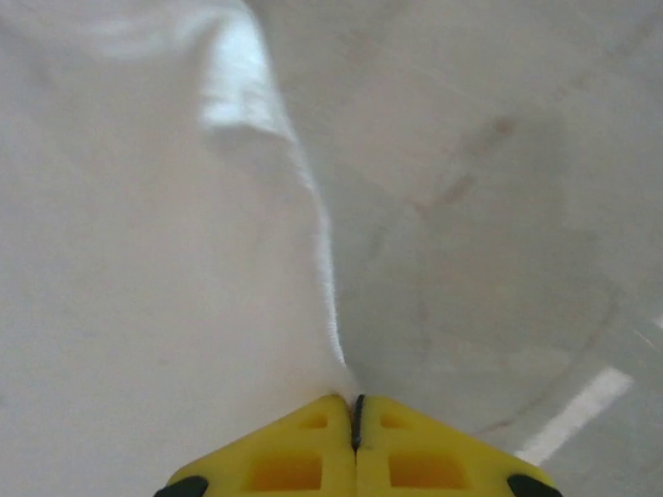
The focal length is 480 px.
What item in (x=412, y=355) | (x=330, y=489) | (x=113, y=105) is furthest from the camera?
(x=113, y=105)

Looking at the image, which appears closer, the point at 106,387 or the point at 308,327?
the point at 308,327

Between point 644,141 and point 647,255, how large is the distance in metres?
0.030

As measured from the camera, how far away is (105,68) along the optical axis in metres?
0.172

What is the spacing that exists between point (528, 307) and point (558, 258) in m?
0.016

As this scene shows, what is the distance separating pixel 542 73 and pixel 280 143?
3.10 inches

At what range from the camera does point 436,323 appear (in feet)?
0.479

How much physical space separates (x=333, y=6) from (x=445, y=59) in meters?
0.037

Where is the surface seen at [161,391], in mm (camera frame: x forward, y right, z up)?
(189, -66, -56)

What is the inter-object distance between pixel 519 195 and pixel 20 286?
0.201 m

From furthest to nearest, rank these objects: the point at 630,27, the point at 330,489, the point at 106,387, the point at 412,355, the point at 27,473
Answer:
the point at 27,473, the point at 106,387, the point at 412,355, the point at 630,27, the point at 330,489

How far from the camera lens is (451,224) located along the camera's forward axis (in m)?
0.139

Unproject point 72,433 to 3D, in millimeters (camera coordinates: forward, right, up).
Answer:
(210, -112, -80)

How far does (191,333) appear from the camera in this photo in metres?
0.179

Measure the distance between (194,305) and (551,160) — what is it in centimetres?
12.8

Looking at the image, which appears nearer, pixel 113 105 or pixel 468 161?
pixel 468 161

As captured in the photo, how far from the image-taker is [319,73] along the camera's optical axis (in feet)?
0.476

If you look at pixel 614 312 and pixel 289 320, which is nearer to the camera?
pixel 614 312

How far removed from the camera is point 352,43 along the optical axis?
140mm

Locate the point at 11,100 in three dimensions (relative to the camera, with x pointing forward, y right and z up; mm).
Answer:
(189, -125, 58)

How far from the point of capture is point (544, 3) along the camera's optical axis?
0.398 feet

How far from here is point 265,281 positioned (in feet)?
0.542

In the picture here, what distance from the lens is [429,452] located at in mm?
71
